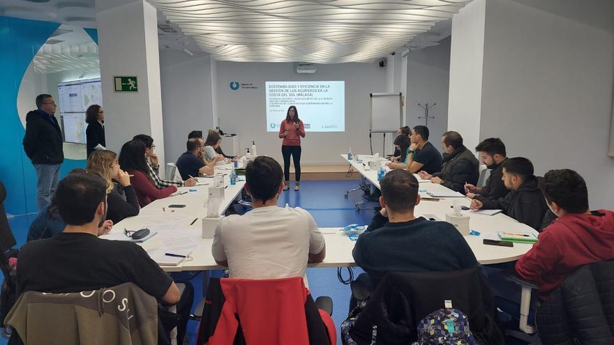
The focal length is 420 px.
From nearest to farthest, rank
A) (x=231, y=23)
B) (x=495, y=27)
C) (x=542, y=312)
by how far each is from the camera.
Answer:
(x=542, y=312) → (x=495, y=27) → (x=231, y=23)

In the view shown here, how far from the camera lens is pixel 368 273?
195 centimetres

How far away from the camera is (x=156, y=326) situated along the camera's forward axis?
1652 millimetres

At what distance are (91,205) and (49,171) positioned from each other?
4819mm

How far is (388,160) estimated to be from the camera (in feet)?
23.9

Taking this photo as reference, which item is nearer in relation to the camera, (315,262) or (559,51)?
(315,262)

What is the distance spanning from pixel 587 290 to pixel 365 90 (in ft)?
32.9

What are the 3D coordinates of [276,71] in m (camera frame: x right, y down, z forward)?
(-0.81, -2.71, 11.36)

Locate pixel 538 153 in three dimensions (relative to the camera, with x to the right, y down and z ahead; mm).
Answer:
(3005, -245, 5504)

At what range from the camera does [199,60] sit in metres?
10.2

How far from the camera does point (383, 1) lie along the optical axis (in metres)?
5.18

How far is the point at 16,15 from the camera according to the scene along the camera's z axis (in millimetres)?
6191

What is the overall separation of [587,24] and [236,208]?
5.54 m

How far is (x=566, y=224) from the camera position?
6.93 ft

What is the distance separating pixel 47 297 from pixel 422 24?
6.34m

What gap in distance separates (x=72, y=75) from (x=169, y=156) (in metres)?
3.48

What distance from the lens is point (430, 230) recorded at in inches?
71.6

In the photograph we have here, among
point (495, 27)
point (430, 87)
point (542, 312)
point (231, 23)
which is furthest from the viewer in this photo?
point (430, 87)

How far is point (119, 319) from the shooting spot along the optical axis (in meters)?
1.55

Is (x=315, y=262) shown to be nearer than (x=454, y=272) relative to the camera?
No

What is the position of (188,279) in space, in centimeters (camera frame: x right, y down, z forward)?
(-107, 96, 382)

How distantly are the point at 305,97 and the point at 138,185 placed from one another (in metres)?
8.10

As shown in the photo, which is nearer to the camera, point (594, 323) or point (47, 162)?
point (594, 323)
